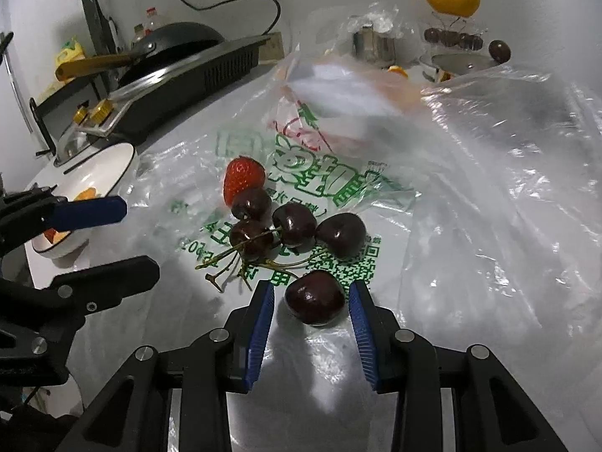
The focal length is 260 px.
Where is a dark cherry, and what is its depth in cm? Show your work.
Pixel: (315, 297)
Endpoints: (293, 313), (339, 283)
Size in the image = √((339 - 293)² + (313 - 283)²) = 55 px
True size ≈ 2.7 cm
Depth = focal length · true size / size in the image = 260 · 2.7 / 55 = 12.8 cm
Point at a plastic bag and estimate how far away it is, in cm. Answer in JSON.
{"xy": [505, 182], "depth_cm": 9.1}
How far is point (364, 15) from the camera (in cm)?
34.4
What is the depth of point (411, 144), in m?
0.154
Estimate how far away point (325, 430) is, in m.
0.090
